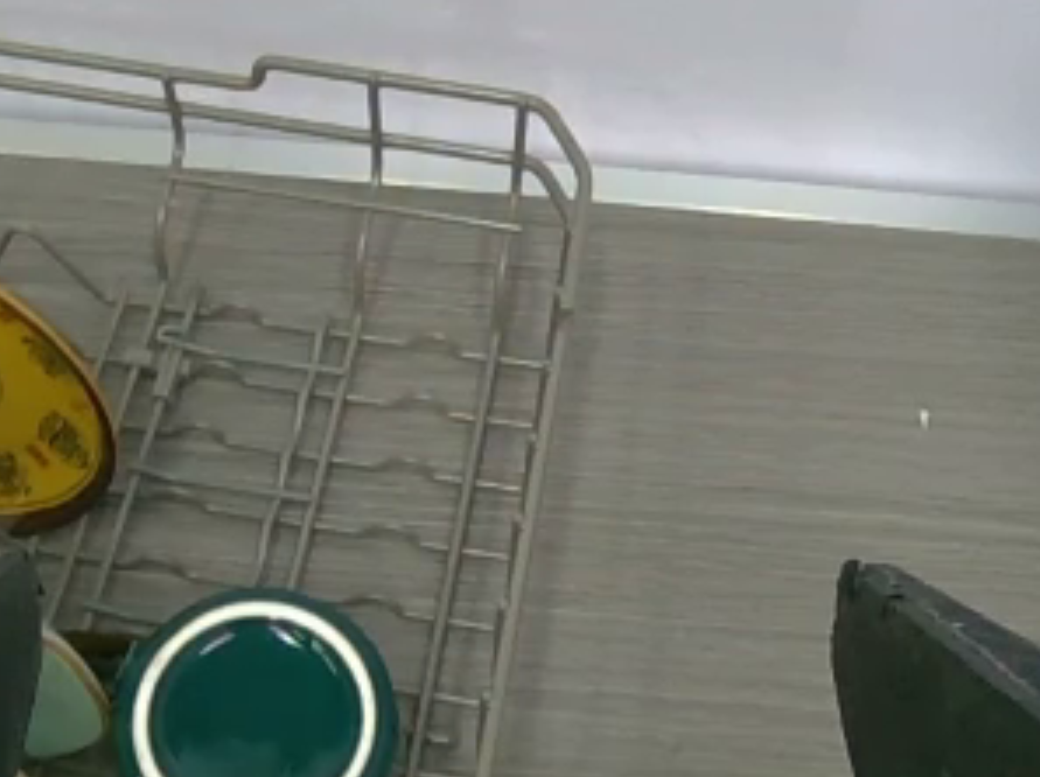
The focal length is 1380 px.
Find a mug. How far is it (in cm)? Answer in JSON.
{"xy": [253, 740], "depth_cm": 39.1}
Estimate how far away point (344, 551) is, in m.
0.52
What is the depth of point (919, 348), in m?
0.57
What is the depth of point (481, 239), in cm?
59.8
